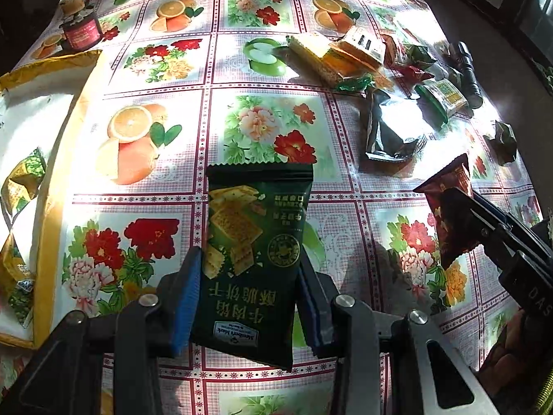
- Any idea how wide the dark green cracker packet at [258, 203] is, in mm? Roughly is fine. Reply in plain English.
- 41 mm
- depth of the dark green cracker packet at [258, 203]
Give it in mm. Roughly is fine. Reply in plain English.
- Around 113 mm.
